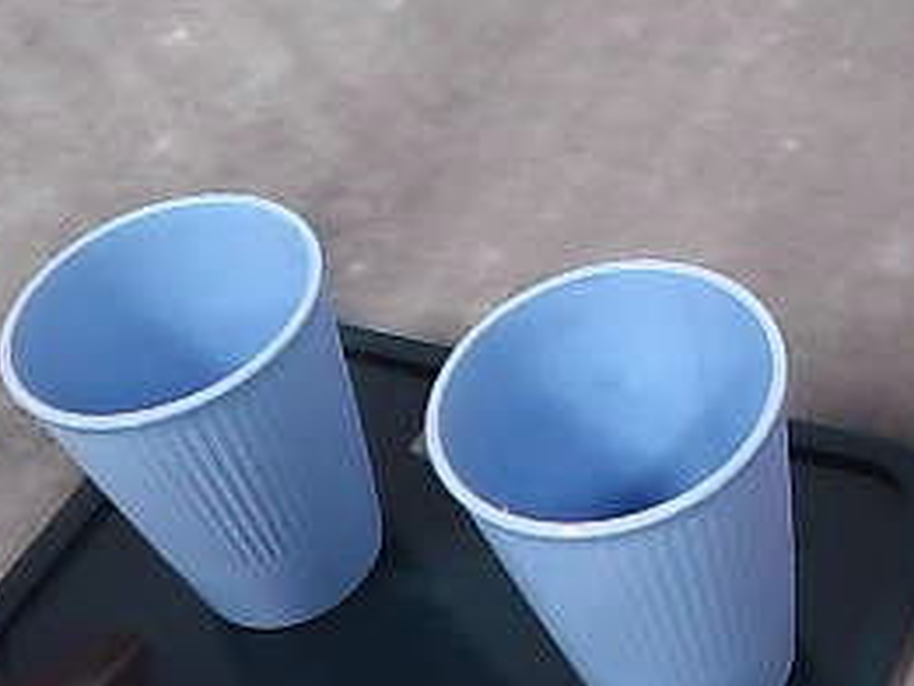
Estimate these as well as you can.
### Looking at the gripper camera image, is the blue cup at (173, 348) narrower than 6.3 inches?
Yep

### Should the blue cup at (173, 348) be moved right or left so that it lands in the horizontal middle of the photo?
Right

